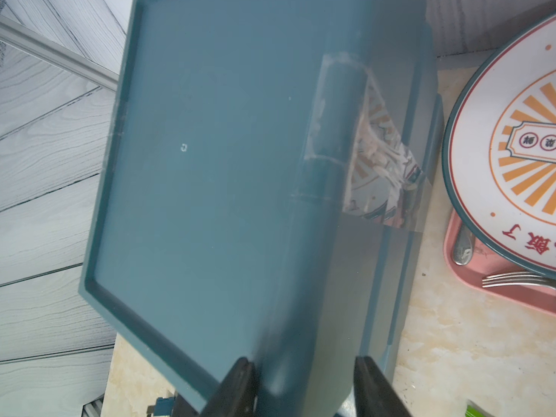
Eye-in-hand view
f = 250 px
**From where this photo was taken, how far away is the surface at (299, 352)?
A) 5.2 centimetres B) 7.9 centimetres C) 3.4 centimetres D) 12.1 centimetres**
B)

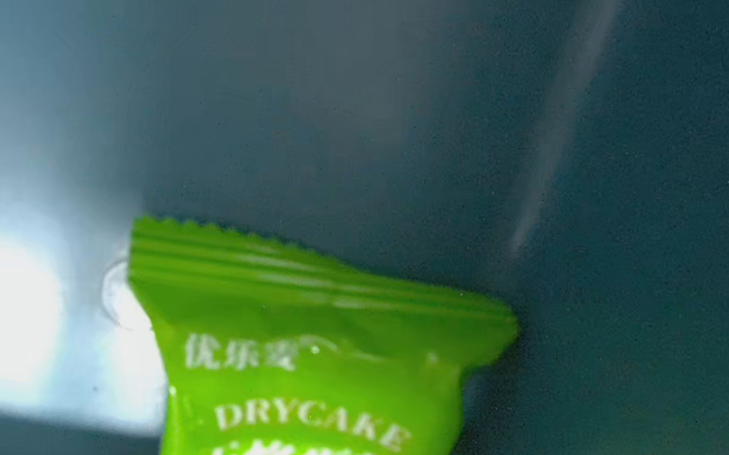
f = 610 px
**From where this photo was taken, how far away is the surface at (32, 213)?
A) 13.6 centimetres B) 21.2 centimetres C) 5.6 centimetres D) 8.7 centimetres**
D)

